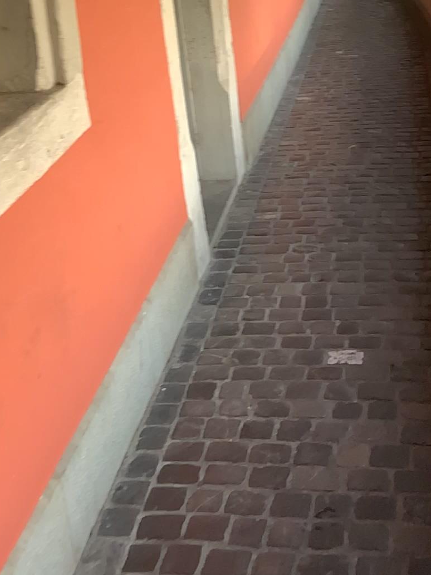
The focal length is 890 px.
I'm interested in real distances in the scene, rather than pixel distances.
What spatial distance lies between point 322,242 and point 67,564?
186 cm

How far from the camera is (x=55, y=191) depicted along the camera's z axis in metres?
2.04

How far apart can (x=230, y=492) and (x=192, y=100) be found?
1.86 m

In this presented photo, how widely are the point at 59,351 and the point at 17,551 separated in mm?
438

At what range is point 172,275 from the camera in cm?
298

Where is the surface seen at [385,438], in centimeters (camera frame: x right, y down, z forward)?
(44, 39, 232)

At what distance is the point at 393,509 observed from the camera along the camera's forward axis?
2.07 meters

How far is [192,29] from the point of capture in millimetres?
3579

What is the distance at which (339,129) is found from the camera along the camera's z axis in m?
4.84

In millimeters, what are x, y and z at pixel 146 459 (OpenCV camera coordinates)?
(-175, 441, 2382)

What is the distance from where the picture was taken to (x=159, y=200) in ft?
9.45

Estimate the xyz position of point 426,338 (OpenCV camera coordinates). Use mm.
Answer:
(654, 158, 2755)

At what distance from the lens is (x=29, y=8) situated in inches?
78.3

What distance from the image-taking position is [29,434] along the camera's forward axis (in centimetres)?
185

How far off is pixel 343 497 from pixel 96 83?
3.94 feet

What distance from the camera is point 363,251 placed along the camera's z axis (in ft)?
11.2
